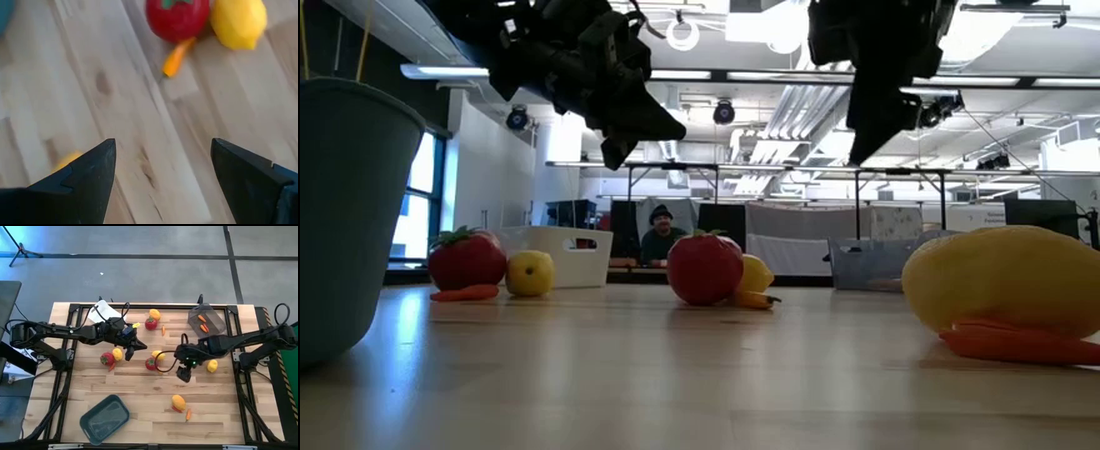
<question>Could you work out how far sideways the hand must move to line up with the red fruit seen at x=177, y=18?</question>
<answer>right: 16 mm</answer>
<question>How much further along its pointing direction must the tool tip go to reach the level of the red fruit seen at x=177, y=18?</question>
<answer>109 mm</answer>
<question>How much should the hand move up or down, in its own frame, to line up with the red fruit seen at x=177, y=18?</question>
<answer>up: 72 mm</answer>
